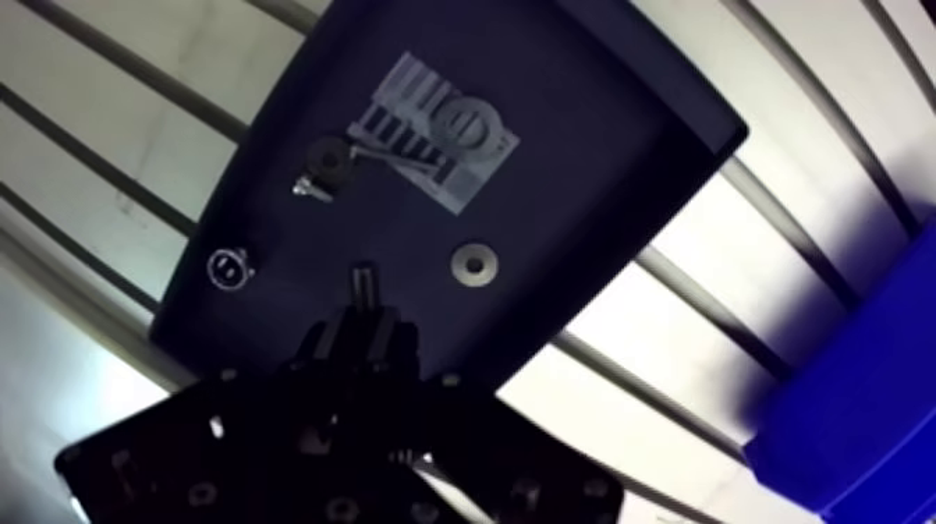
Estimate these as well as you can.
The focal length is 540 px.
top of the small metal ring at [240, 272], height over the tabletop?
approximately 1.9 centimeters
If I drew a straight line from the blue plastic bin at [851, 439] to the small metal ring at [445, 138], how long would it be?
approximately 20.9 centimeters
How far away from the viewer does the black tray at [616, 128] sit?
approximately 17.8 centimeters
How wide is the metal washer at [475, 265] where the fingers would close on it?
approximately 1.7 centimeters
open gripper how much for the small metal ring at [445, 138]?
approximately 2.5 centimeters
